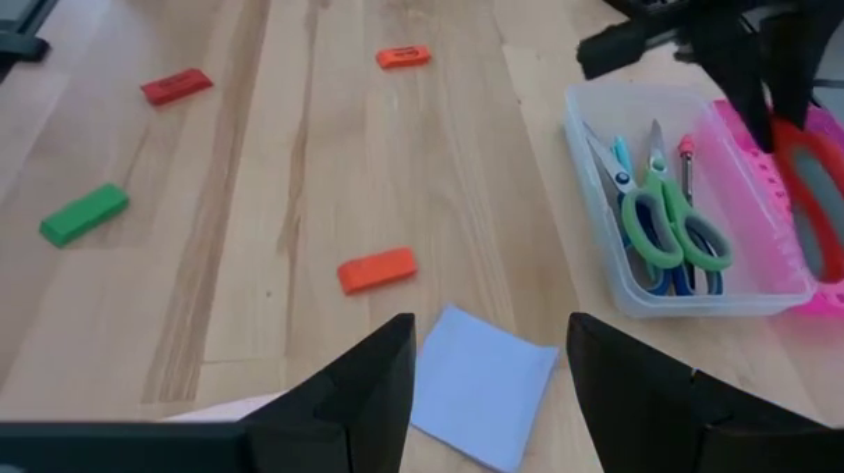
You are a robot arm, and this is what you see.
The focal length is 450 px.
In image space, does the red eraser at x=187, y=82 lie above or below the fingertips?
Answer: Above.
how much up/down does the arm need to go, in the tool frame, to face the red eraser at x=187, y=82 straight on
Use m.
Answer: Up: 0.058 m.
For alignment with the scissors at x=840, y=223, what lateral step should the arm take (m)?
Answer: Right: 0.186 m.
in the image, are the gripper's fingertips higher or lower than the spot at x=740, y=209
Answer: Lower.
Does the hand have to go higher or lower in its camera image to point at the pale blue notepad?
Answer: Down.
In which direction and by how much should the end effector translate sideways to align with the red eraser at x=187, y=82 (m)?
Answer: Left: 0.224 m.
